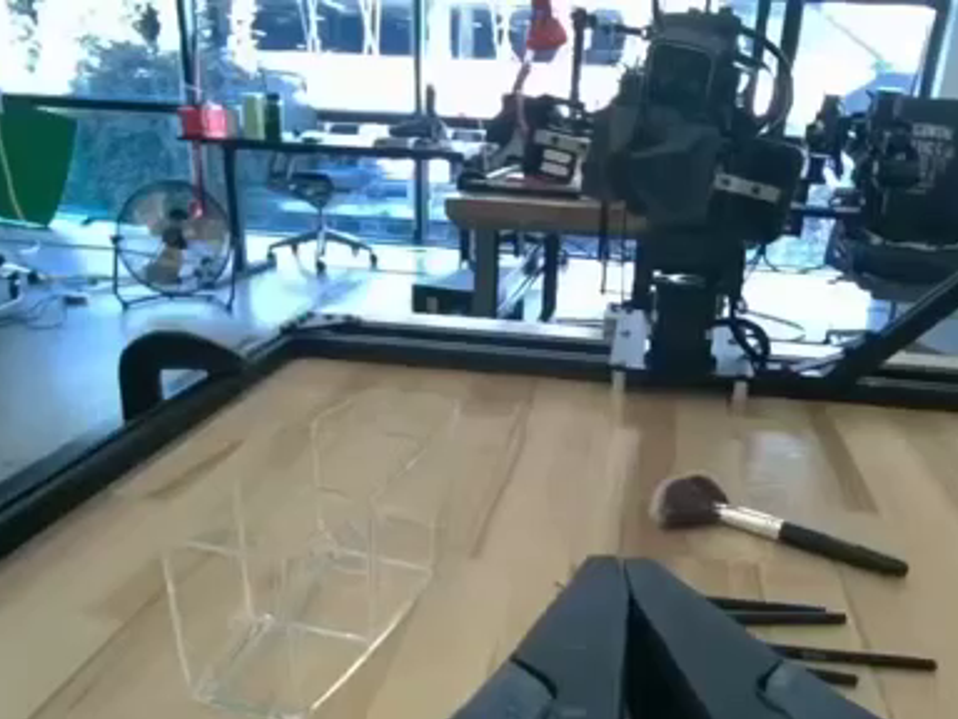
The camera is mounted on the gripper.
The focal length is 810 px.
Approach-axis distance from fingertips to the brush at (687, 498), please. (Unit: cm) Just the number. 36.5
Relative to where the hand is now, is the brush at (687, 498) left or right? right
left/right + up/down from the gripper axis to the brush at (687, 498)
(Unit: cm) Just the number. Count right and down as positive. [7.2, 13.9]
